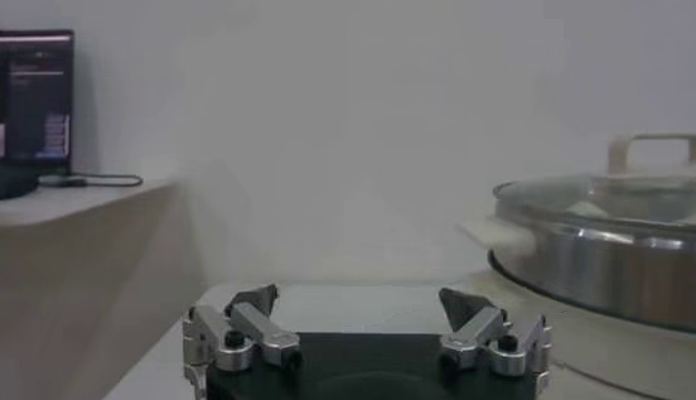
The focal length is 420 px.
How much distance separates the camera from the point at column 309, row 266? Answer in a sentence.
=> The scene depth at the point at column 309, row 266 is 782 millimetres.
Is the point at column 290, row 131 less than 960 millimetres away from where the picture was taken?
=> Yes
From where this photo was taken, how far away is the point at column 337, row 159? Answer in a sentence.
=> The point at column 337, row 159 is at a depth of 745 millimetres.
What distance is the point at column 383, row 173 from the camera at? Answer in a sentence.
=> From where the picture was taken, the point at column 383, row 173 is about 743 millimetres away.
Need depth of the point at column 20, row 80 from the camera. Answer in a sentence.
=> As far as I can tell, the point at column 20, row 80 is 720 millimetres from the camera.
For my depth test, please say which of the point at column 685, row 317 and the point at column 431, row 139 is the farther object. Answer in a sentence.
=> Seen from the camera, of the point at column 685, row 317 and the point at column 431, row 139 the further one is the point at column 431, row 139.
